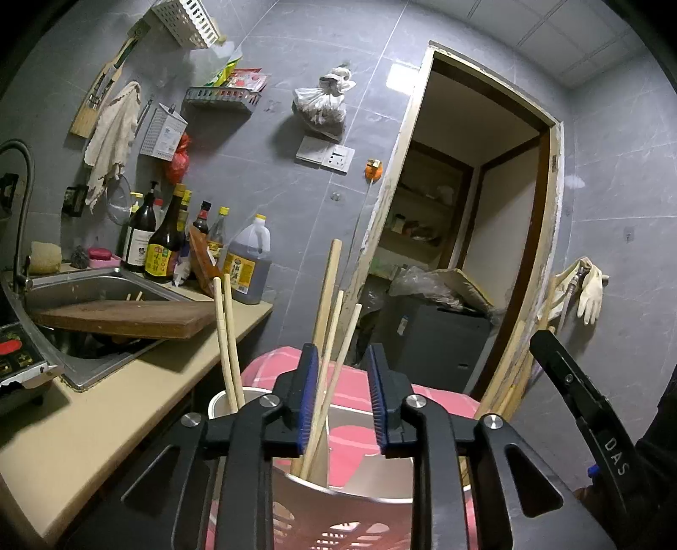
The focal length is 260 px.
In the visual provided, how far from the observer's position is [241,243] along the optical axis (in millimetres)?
696

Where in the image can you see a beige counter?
(127,406)

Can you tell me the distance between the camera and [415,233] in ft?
6.800

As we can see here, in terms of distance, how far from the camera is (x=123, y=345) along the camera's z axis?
0.862 ft

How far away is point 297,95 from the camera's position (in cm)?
61.9

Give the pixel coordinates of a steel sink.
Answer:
[97,288]

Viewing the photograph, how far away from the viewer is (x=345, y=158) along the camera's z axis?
74.1cm

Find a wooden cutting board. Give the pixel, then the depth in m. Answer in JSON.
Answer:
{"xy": [127, 317], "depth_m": 0.265}

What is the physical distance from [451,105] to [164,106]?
1722 mm

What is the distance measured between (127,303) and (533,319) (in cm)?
125.6

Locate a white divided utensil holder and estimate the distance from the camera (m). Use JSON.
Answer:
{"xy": [339, 478], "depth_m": 0.211}

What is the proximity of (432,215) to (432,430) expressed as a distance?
2224 millimetres

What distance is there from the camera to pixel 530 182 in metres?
1.145

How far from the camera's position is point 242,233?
0.706 m

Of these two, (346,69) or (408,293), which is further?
(408,293)

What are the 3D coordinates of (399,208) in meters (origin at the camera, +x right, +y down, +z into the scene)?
(0.490, -0.635, 2.051)

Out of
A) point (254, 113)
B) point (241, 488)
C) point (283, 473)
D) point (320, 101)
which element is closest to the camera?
point (241, 488)

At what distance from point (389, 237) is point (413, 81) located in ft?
4.674

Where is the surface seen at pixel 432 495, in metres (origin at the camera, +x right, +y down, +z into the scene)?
(0.021, 0.048, 0.042)

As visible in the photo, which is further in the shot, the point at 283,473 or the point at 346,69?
the point at 346,69

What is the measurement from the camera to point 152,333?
25.8 cm

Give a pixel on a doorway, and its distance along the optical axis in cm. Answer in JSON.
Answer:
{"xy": [466, 212], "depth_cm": 192.6}
